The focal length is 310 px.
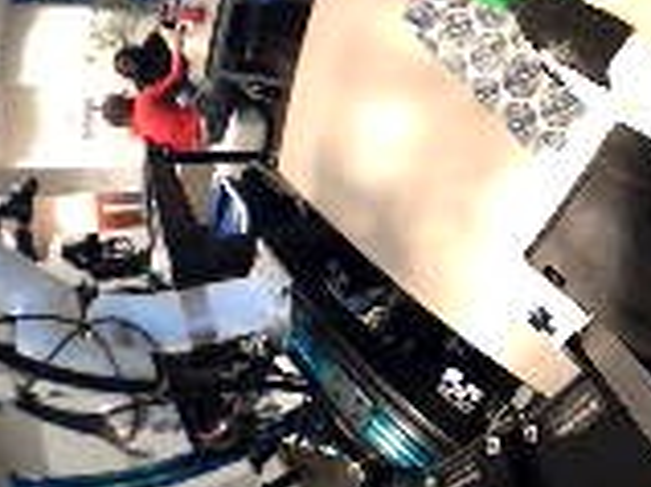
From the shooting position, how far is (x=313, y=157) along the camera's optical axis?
1.700 ft

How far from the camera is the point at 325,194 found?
19.79 inches

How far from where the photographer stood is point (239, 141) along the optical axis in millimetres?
1995

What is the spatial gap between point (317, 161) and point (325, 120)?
69mm

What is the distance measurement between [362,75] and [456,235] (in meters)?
0.25

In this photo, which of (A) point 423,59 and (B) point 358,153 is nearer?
(A) point 423,59

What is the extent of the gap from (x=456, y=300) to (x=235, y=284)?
0.37 m

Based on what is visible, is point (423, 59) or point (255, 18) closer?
point (423, 59)

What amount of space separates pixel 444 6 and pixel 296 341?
1.793ft

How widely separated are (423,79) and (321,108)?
0.703 ft

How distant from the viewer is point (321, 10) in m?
0.46

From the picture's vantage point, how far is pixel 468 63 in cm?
23.0

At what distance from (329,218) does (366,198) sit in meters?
0.10

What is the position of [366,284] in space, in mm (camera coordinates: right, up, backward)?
(66, -69, -535)

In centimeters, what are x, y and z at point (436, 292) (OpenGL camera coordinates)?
(12.2, -6.0, -35.0)

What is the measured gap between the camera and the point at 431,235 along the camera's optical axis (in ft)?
1.11

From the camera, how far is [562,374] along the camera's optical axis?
9.39 inches

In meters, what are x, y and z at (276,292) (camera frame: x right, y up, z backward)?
(-0.084, -0.083, -0.555)

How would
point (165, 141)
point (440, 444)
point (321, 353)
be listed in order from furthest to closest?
point (165, 141), point (321, 353), point (440, 444)

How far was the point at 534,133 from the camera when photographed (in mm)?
198

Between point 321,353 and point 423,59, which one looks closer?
point 423,59

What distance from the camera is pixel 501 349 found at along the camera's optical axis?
29.2 cm

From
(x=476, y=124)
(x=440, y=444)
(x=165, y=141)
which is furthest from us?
(x=165, y=141)
